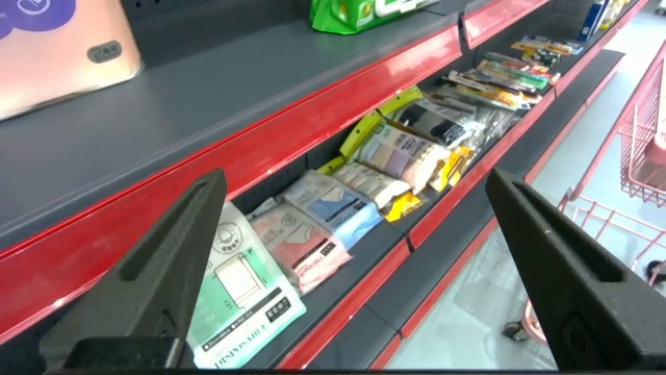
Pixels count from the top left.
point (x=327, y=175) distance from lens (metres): 0.80
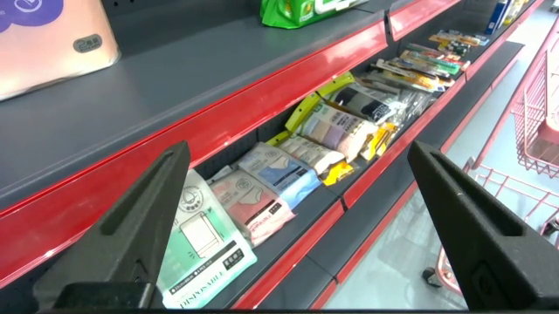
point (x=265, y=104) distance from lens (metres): 0.29
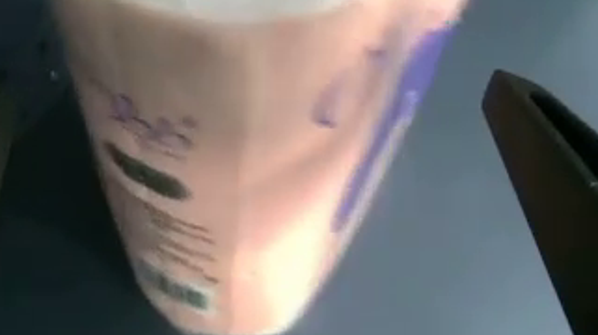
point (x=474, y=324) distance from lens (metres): 0.26
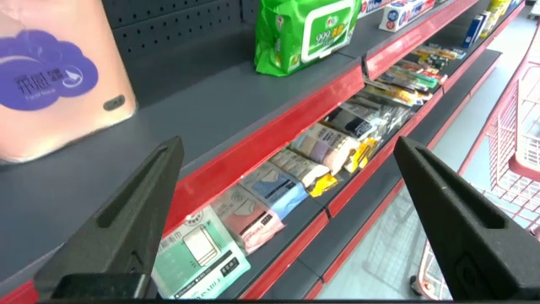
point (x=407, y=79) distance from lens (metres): 1.18
